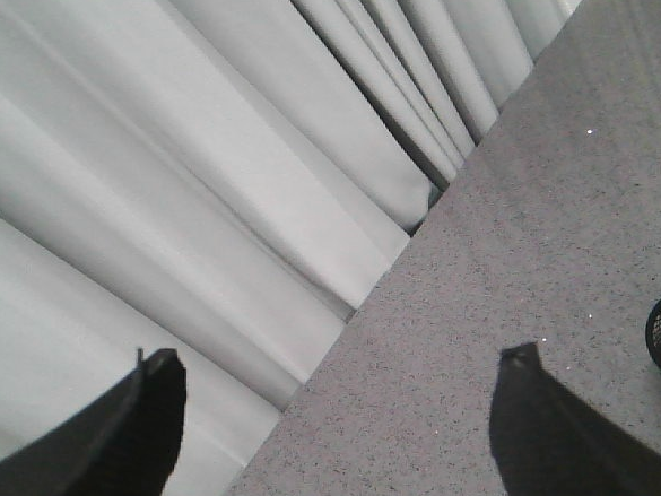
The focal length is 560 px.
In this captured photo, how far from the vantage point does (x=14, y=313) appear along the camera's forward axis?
46.3 centimetres

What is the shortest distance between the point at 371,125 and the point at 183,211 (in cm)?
29.1

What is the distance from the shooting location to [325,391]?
64.8cm

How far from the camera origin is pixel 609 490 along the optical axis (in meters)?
0.071

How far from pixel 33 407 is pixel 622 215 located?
1.981ft

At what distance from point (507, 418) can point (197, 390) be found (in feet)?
1.702

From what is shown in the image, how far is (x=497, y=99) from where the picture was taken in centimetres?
87.5

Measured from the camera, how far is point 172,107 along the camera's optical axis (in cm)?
54.2

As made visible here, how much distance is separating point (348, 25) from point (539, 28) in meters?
0.413

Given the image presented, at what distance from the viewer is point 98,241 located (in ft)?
1.725

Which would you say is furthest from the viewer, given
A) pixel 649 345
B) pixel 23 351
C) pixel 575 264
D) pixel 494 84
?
pixel 494 84

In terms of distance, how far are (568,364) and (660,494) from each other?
476 millimetres

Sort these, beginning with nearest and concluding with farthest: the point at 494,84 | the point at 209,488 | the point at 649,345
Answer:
the point at 649,345 < the point at 209,488 < the point at 494,84

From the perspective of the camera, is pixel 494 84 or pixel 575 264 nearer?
pixel 575 264

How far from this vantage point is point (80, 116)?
19.27 inches

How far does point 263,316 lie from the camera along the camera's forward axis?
61.7cm

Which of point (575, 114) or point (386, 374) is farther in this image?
point (575, 114)

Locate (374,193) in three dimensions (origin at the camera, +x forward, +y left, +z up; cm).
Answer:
(76.0, -6.0, 7.4)

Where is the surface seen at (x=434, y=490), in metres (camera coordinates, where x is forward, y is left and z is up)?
(0.495, -0.091, -0.212)

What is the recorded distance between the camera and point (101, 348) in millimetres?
502

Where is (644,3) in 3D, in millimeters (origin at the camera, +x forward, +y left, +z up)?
(824, -470, 366)

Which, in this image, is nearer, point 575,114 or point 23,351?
point 23,351

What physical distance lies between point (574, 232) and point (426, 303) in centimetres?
18.0
